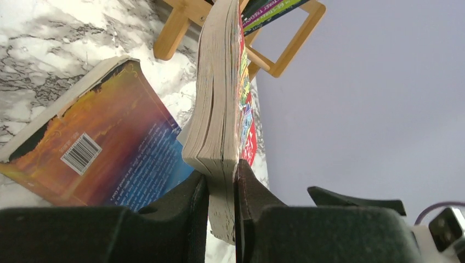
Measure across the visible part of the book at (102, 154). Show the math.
Actual size ≈ 15.0 cm
Endpoints: (48, 201), (162, 103)
Apparent size = √((162 - 48)² + (201 - 103)²) = 150 px
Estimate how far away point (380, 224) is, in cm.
3.3
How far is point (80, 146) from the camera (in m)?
0.20
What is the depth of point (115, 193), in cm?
22.9
